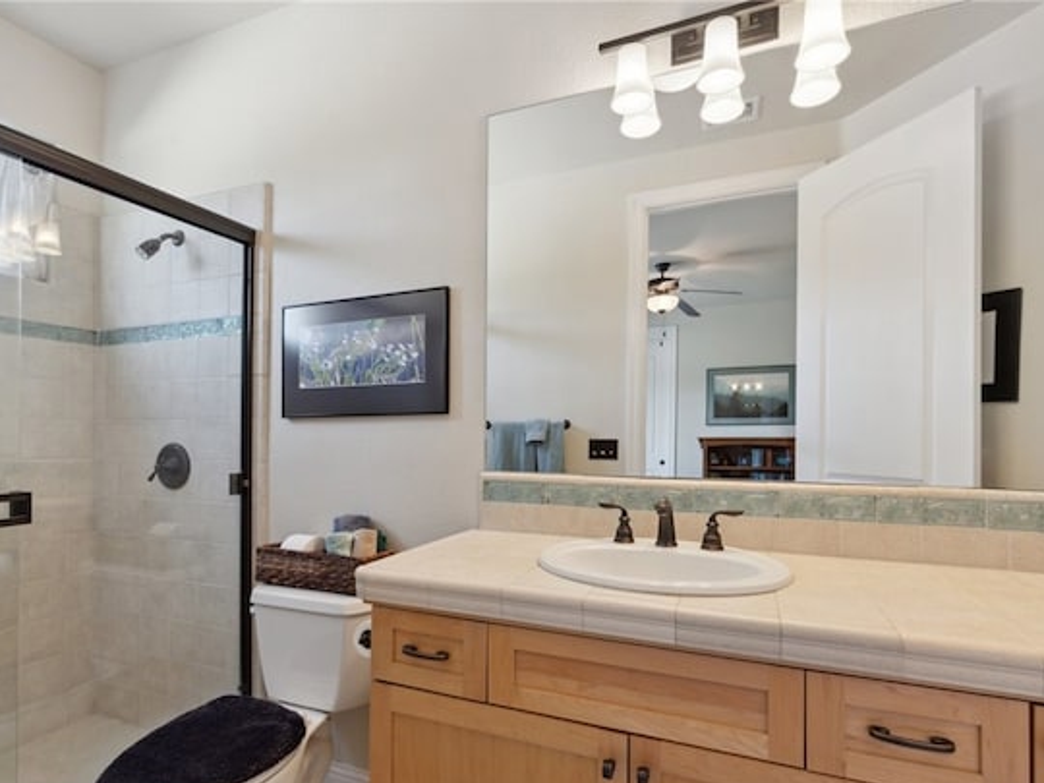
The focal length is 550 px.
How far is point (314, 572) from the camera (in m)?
1.587
